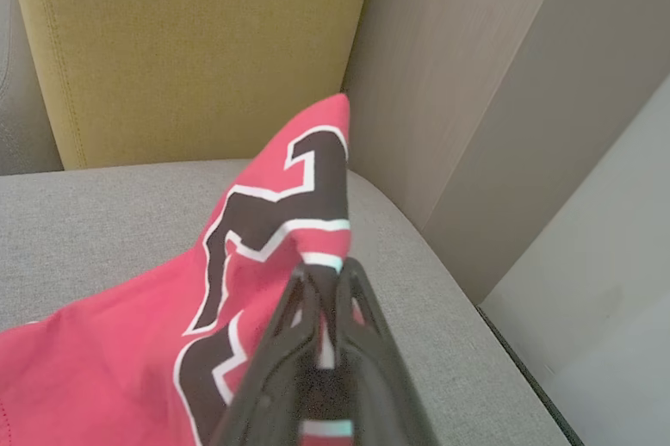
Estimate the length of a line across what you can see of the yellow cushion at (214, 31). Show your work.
Real span ≈ 29.1 cm
Edges: (27, 31), (354, 31)
Span in the image = 354 - 27 = 327 px
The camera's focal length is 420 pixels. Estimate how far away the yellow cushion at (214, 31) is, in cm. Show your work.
Depth = focal length × real span / span in the image = 420 × 29.1 / 327 = 37.4 cm
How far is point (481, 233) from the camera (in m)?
0.491
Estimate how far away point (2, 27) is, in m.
0.507
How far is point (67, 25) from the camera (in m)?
0.339
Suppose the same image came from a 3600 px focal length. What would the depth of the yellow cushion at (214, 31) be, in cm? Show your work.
Depth = focal length × real span / span in the image = 3600 × 29.1 / 327 = 320.4 cm
